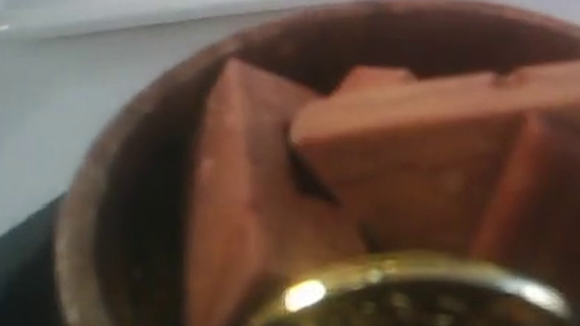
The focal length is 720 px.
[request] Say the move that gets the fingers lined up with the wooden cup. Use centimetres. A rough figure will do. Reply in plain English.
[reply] The sideways and vertical offset from the gripper's axis to the wooden cup is 3 cm left and 3 cm up.
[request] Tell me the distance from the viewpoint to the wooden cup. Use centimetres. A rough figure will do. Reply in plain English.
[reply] In camera coordinates, the wooden cup has a depth of 8 cm.
